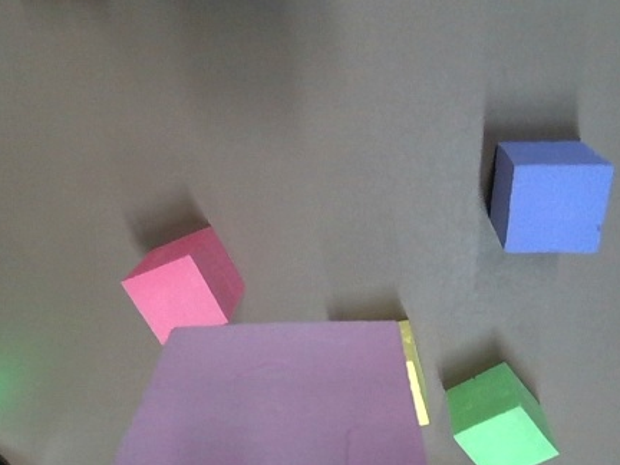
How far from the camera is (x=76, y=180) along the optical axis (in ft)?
1.45

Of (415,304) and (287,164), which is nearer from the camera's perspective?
(287,164)

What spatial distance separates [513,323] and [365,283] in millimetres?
125

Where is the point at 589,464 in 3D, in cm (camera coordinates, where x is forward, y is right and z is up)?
(48.4, 25.5, -21.1)

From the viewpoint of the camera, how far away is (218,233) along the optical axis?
443 mm

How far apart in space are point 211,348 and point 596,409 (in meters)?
0.43

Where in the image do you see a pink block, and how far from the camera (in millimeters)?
[267,449], 116 millimeters

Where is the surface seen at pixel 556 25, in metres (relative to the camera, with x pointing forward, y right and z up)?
(0.362, 0.158, 0.132)

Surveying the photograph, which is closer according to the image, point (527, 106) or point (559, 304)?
point (527, 106)

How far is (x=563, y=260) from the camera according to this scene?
418 millimetres

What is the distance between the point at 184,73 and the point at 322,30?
0.10 metres

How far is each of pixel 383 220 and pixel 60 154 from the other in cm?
25.2

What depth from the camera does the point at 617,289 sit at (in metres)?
0.42

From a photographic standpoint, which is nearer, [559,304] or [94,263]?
[559,304]

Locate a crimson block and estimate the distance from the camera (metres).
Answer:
(184, 286), 0.397 metres

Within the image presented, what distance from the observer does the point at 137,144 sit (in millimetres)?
424

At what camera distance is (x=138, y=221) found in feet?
1.47

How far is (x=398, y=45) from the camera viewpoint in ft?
1.23

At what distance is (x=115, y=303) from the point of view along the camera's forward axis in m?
0.48
